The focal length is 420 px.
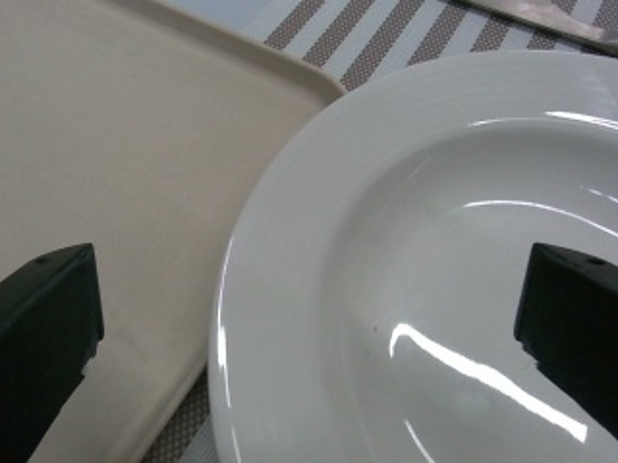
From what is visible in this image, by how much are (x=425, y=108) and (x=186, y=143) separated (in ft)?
0.318

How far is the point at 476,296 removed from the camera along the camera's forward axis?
0.499 ft

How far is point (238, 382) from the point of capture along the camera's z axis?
0.109 meters

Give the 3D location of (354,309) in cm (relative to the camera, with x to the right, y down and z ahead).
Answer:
(1.5, 2.6, 14.2)

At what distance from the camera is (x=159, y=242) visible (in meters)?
0.156

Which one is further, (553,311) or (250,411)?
(250,411)

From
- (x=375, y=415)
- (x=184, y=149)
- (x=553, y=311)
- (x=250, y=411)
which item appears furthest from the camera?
(x=184, y=149)

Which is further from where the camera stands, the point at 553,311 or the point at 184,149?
the point at 184,149

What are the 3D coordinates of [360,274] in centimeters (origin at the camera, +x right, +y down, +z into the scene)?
(1.7, 1.5, 14.5)

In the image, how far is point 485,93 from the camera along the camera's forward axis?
0.159m

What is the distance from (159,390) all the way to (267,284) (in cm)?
5.3

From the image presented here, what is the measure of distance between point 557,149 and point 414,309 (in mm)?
80

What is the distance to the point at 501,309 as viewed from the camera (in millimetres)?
151

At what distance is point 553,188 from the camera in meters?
0.166

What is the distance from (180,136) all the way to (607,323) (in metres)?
0.158

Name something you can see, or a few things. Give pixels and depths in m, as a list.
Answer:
- beige tray [53,145]: 0.172 m

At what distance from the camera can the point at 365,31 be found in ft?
0.699

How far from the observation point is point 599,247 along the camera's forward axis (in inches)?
6.40
